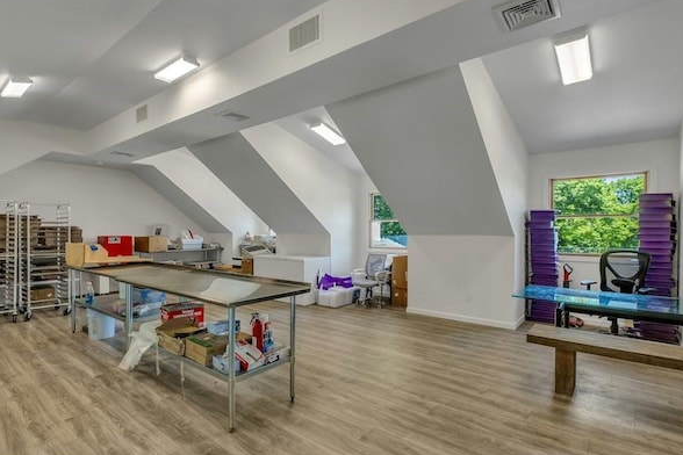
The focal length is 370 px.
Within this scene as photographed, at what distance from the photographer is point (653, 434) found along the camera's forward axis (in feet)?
7.93

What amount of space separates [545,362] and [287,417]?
2.61 m

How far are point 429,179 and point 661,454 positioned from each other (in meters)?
3.13

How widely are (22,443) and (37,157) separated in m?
4.66

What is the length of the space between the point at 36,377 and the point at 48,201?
14.5 feet

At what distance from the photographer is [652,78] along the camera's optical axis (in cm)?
374

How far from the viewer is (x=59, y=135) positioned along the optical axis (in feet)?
18.1

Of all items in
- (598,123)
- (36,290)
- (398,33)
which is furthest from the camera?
(36,290)

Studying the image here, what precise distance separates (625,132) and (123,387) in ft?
20.3

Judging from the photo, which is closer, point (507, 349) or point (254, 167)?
point (507, 349)

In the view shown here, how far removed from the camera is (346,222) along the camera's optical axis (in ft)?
23.5

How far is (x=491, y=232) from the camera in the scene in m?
4.99

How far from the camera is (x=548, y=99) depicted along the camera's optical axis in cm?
427

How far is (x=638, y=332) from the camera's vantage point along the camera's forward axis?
445 centimetres

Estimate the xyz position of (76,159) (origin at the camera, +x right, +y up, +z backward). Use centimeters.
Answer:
(-448, 115, -618)

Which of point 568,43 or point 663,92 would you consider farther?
point 663,92

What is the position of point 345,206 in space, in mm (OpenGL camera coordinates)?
(73, 412, -7137)

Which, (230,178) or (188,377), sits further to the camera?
(230,178)

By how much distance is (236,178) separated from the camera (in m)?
6.21

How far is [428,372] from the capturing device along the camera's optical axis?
3401 mm

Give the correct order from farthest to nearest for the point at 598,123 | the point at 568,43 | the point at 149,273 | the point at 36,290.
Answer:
the point at 36,290 → the point at 598,123 → the point at 149,273 → the point at 568,43

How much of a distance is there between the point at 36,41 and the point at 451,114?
3.53 m

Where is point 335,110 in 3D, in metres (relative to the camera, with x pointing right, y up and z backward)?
(-0.07, 1.29, -4.13)
